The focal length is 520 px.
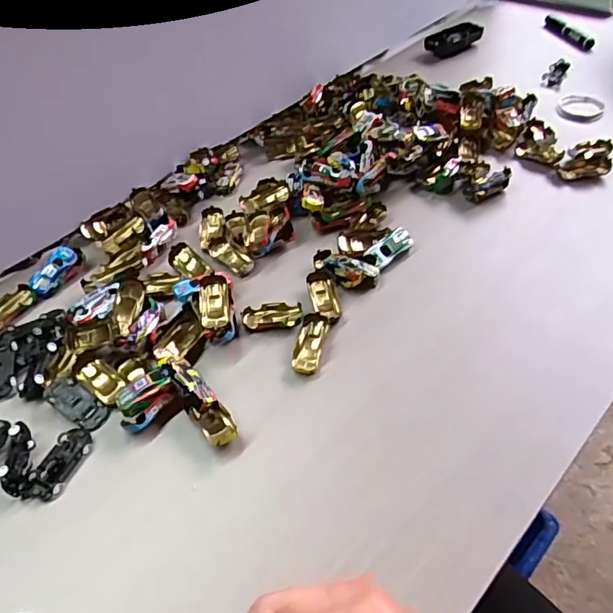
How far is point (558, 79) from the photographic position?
80.2 cm

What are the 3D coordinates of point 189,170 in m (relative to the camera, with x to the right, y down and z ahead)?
(-0.154, -0.178, 0.683)

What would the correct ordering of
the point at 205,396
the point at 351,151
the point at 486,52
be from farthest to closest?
the point at 486,52 > the point at 351,151 > the point at 205,396

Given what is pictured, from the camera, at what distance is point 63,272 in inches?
23.67

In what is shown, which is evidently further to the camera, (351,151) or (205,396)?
(351,151)

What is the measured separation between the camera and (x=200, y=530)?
0.406 m

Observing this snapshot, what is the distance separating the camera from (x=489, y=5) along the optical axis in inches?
40.80

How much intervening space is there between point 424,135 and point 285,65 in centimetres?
33.0

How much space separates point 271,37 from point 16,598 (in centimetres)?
89.1

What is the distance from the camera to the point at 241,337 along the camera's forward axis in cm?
54.3

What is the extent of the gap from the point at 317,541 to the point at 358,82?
2.179ft

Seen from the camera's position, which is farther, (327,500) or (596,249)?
(596,249)

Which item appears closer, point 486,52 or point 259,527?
point 259,527

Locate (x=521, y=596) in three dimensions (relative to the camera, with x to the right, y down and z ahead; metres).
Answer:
(0.230, 0.311, 0.558)

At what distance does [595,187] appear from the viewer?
0.648 metres

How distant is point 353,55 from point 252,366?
659 millimetres

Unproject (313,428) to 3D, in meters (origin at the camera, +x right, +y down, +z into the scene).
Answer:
(0.006, 0.110, 0.469)

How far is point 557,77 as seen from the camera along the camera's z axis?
2.644ft

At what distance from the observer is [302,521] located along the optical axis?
0.411 meters

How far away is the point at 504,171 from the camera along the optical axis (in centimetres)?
64.7

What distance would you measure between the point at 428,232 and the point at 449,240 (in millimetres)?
27

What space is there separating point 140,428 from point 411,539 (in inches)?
9.73

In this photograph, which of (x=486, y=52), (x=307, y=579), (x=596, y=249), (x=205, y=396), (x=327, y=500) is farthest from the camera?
(x=486, y=52)
